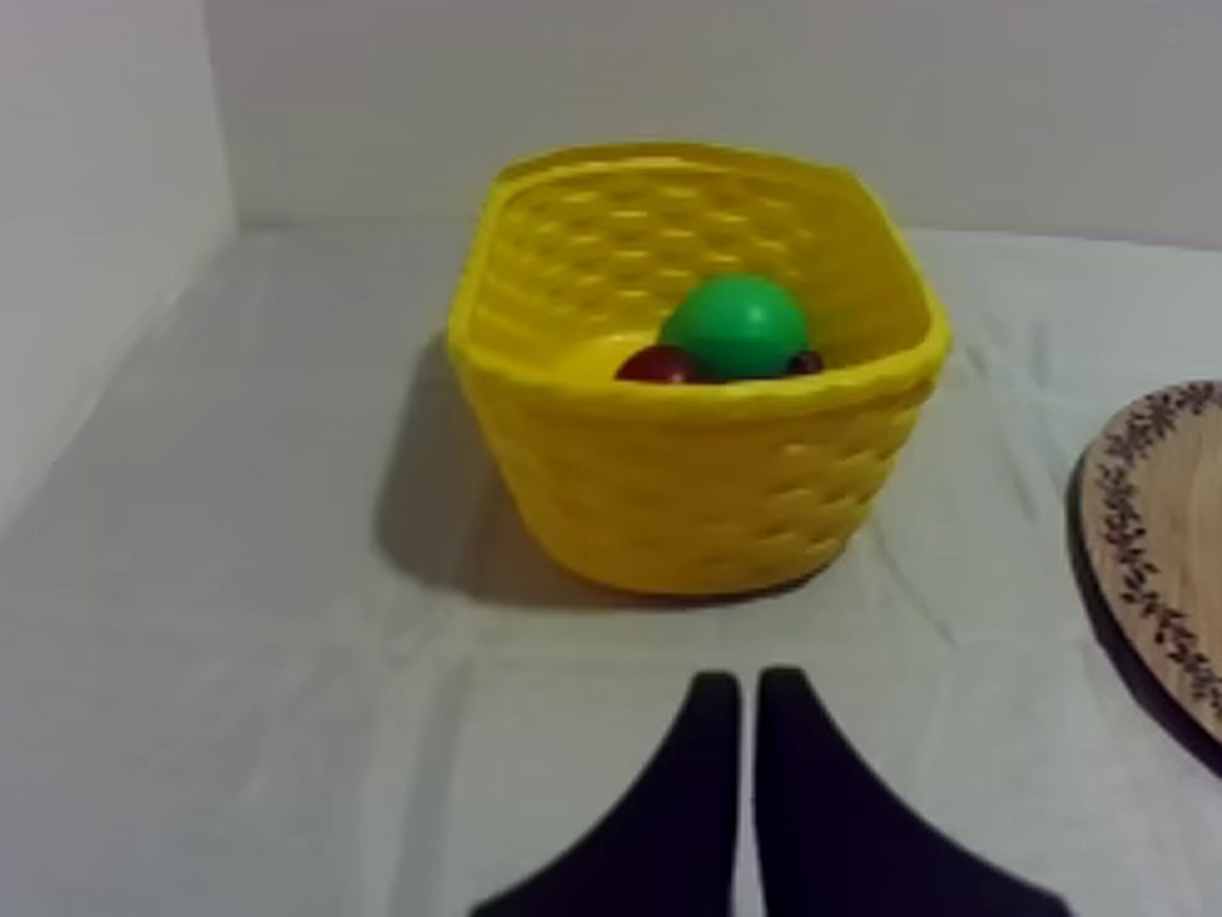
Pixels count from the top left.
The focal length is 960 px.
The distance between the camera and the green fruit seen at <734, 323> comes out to 17.3 inches.
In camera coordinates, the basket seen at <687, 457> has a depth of 12.3 inches.
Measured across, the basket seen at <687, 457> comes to 6.5 inches.
